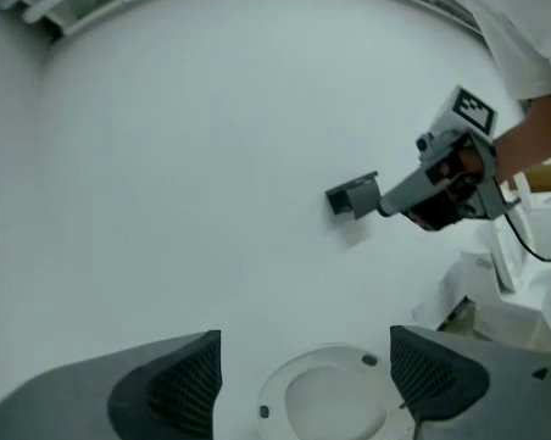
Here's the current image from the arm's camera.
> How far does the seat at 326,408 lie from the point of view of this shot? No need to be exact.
29 cm or so.
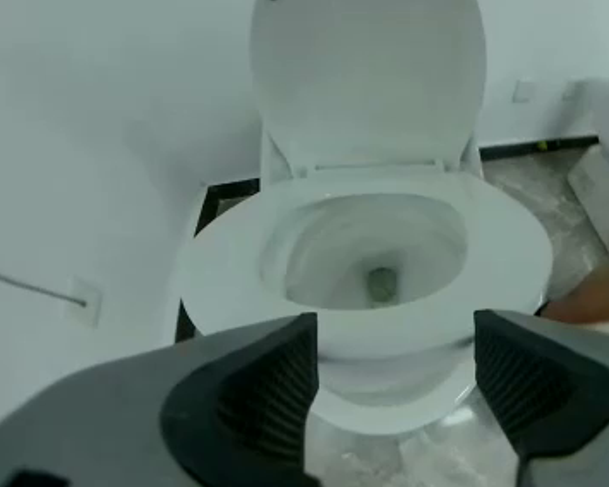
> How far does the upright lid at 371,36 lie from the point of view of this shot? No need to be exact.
29 cm or so.
